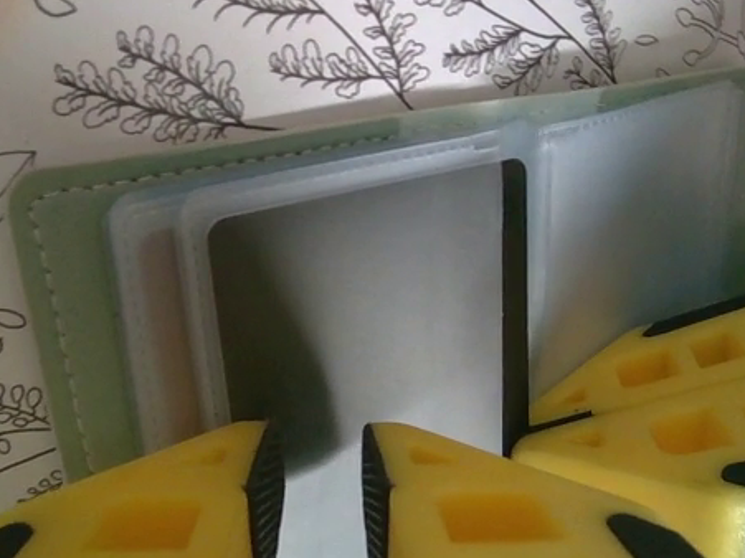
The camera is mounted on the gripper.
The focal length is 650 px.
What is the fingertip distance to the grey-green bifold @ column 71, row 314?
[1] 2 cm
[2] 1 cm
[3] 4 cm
[3] 4 cm

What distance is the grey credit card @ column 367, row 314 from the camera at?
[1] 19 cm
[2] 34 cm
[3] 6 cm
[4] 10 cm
[4] 10 cm

